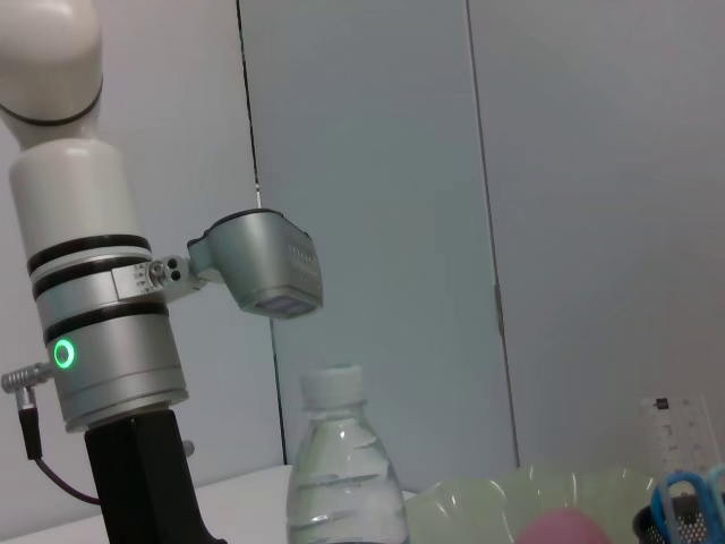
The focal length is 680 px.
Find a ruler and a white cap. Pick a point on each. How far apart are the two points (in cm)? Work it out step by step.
Ruler: at (681, 436), depth ≈ 31.2 cm
White cap: at (329, 388), depth ≈ 33.0 cm
Difference across the image ≈ 16.1 cm
Depth difference = 33.0 - 31.2 = 1.8 cm
Total distance = √(difference across the image² + depth difference²) = √(16.1² + 1.8²) = 16.2 cm
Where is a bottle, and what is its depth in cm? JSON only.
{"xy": [346, 495], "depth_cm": 32.3}
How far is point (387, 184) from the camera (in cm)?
72.4
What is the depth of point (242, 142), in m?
0.917
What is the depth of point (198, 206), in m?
0.874
